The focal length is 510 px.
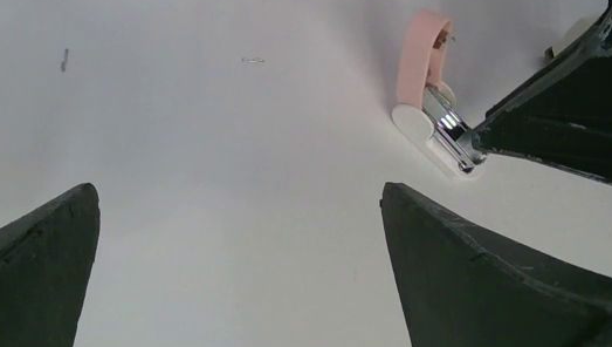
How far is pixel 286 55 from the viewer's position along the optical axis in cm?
28.9

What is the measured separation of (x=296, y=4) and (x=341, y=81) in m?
0.05

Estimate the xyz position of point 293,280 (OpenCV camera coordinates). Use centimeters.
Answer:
(-0.7, 5.5, 26.4)

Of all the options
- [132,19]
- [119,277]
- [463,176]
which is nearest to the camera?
[119,277]

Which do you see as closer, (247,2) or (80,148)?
(80,148)

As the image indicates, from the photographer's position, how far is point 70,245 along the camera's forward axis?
119 millimetres

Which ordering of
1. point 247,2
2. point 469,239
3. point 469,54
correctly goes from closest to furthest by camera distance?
point 469,239
point 247,2
point 469,54

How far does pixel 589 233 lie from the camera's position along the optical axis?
33.9 centimetres

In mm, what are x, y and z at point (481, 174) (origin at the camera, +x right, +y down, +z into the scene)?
(105, 0, 320)

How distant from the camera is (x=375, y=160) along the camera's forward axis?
0.29 m

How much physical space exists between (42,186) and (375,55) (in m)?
0.20

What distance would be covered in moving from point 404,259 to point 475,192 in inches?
7.71

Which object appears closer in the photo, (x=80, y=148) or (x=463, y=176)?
(x=80, y=148)

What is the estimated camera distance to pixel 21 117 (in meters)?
0.23

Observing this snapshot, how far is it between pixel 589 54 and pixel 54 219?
22.3cm

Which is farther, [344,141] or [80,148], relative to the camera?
[344,141]

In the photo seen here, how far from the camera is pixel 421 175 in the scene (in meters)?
0.30

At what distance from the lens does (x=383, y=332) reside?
0.28m

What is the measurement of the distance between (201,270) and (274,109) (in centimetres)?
9.5

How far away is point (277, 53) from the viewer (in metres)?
0.29

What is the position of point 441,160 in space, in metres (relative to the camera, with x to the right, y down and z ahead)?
(0.079, -0.008, 0.308)

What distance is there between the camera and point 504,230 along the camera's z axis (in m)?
0.32

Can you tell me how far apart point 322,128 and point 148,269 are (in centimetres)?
12.1
